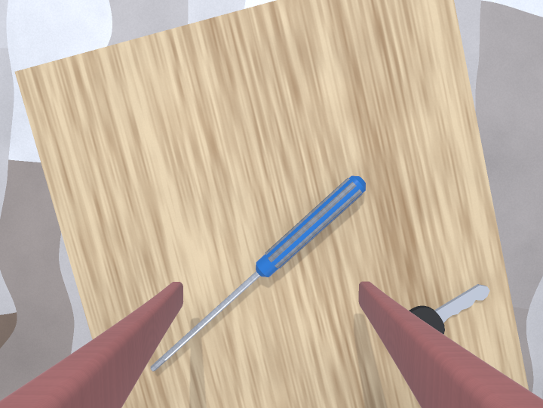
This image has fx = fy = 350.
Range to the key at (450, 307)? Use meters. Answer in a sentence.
The camera is separated from the key at (450, 307) by 0.191 m.
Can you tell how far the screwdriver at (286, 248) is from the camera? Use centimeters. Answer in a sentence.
The z-distance from the camera to the screwdriver at (286, 248) is 18.3 cm.
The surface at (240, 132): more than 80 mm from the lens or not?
Yes
